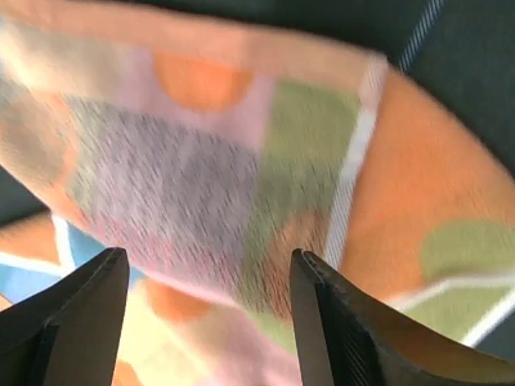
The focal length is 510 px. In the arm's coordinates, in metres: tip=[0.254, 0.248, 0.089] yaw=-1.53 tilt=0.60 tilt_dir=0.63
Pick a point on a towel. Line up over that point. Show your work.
Towel: at (209, 147)
Spot straight below the gripper: (252, 203)
Gap right in the picture ≈ -0.018 m
Gap up in the picture ≈ 0.019 m
Picture right, in the arm's axes = (cos(yaw), sin(yaw)) = (cos(-1.53), sin(-1.53)) = (0.041, -0.999)
Picture up, in the arm's axes = (-sin(yaw), cos(yaw)) = (0.999, 0.041)
Move = gap right × picture right + gap up × picture up = -0.018 × (0.041, -0.999) + 0.019 × (0.999, 0.041) = (0.018, 0.019) m
Goal = tip + move = (0.254, 0.248) + (0.018, 0.019) = (0.272, 0.267) m
Length of the move = √(0.018² + 0.019²) = 0.026 m
Lined up already (within 0.02 m)? 0.026 ≥ 0.02, so no
